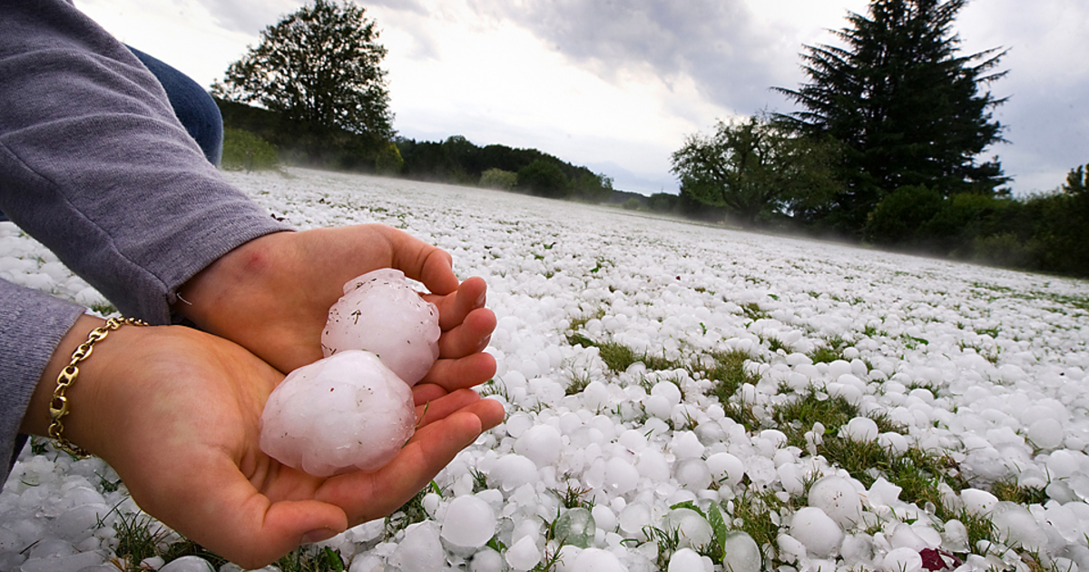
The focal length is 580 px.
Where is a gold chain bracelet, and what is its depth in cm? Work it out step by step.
Pixel: (71, 378)
Edges: (53, 438), (110, 318)
Span in the image = √((110 − 53)² + (438 − 318)²) = 133 px
Actual span ≈ 6.0 cm
Distance from the camera = focal length × actual span / span in the image = 580 × 6.0 / 133 = 26.2 cm
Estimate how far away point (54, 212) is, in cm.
34.7
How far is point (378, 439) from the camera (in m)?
0.29
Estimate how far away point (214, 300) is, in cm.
37.3
